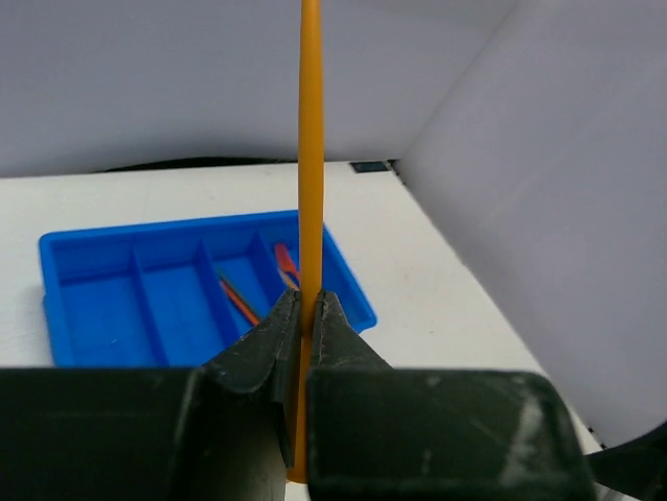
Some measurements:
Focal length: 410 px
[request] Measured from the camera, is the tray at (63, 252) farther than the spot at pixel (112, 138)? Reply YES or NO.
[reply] NO
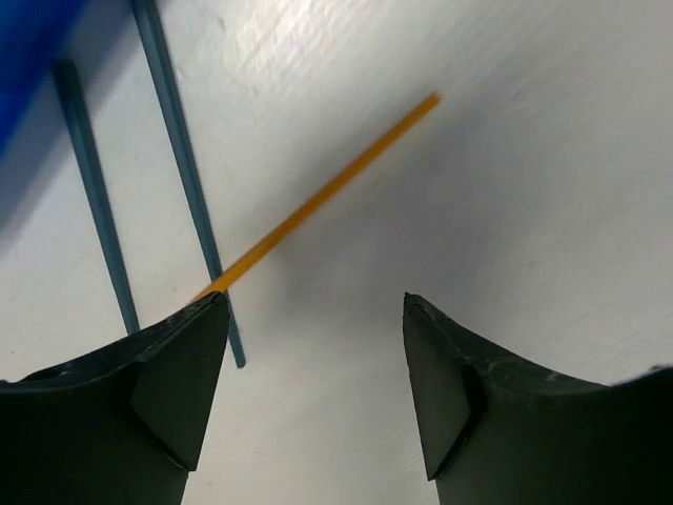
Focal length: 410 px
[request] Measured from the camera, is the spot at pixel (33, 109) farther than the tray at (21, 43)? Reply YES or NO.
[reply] YES
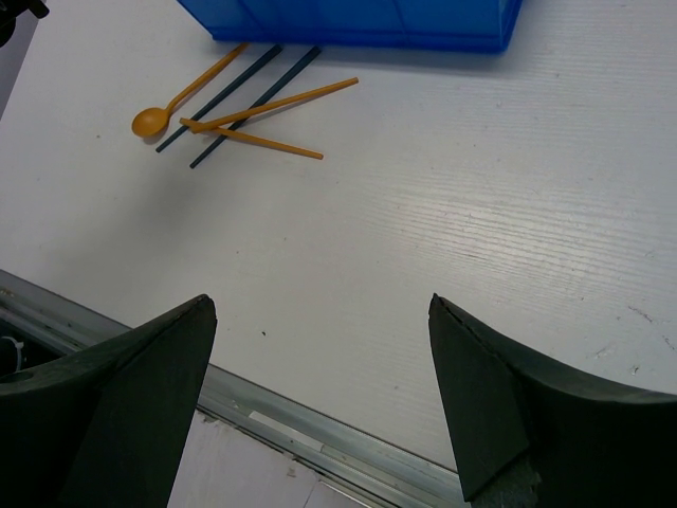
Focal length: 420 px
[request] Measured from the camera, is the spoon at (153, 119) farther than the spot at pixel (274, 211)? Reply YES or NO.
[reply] YES
